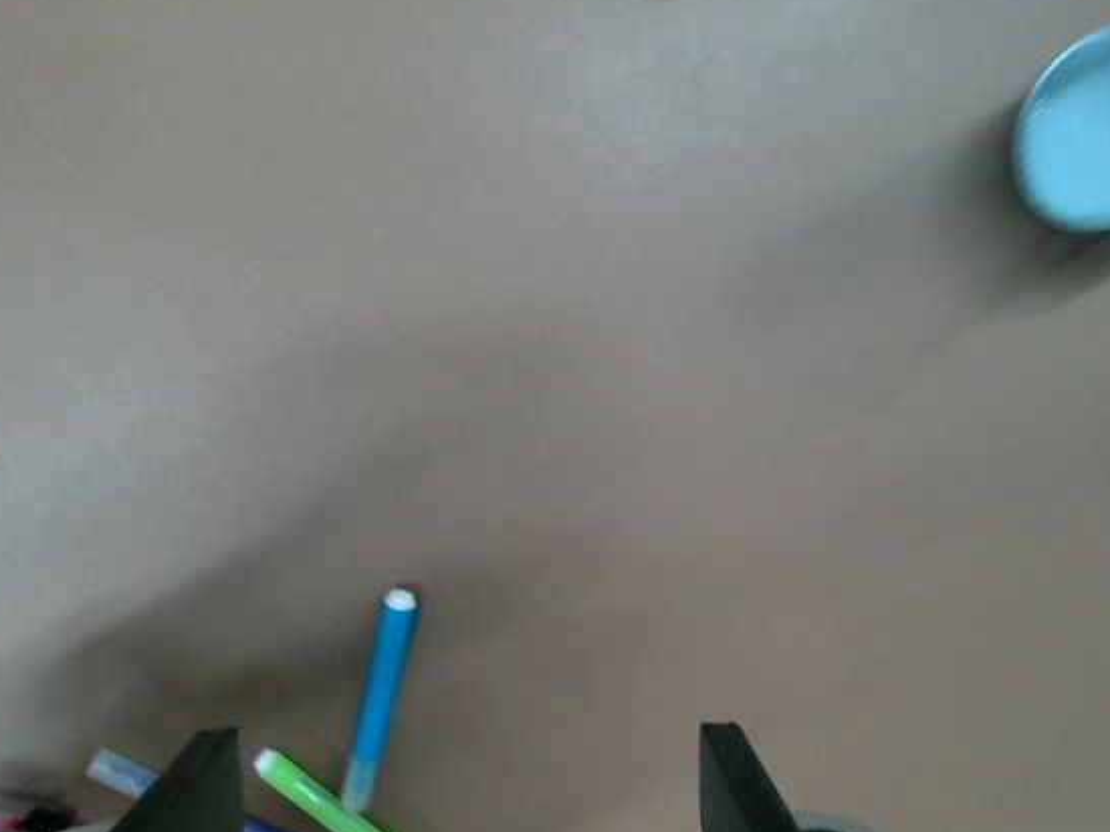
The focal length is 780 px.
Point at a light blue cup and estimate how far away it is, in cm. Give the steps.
Location: (1090, 122)
Opposite edges: (1088, 35), (1088, 231)
Size in the image = 231 - 35 = 196 px
Physical size ≈ 7.9 cm
Depth = focal length * physical size / size in the image = 780 * 7.9 / 196 = 31.4 cm
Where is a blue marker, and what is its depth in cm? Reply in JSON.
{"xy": [394, 631], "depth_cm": 39.9}
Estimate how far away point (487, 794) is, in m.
0.44
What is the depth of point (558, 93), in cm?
33.7
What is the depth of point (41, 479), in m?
0.39
